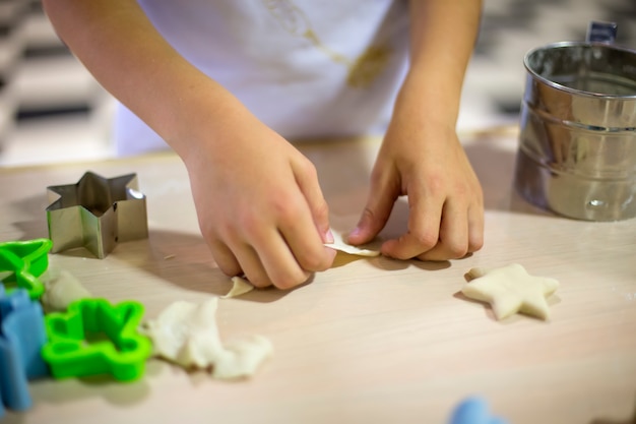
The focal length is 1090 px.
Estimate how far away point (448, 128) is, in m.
0.84
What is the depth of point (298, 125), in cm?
100.2
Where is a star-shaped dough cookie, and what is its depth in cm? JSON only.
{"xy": [511, 291], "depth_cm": 74.4}
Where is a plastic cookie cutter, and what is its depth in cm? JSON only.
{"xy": [97, 341], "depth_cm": 70.7}
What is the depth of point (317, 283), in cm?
76.7
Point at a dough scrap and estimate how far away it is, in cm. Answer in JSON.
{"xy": [204, 342], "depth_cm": 69.3}
